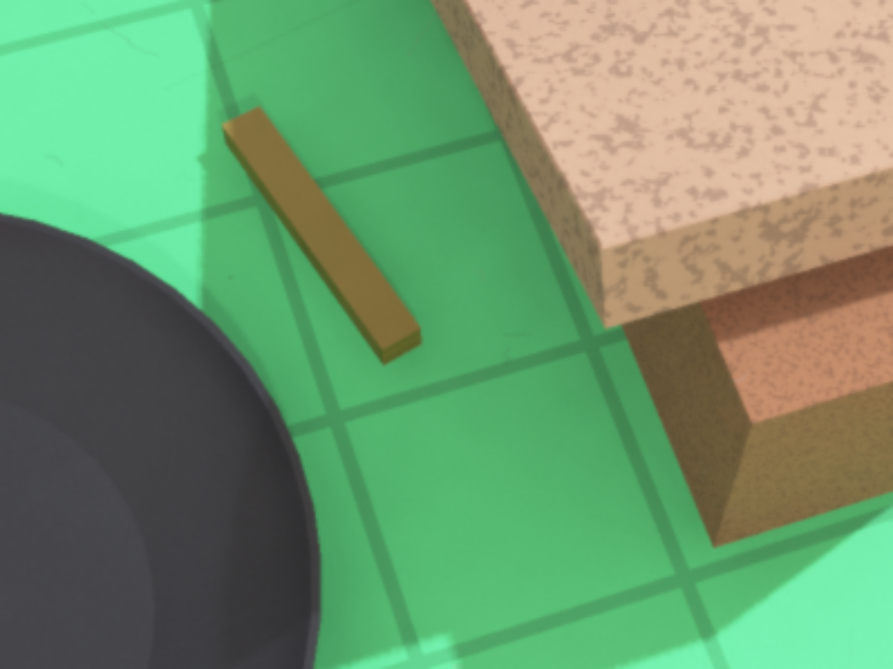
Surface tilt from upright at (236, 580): 64°
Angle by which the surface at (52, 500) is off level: 0°
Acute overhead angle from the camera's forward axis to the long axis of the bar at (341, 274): 32°
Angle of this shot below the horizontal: 62°
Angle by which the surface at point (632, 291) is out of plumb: 18°
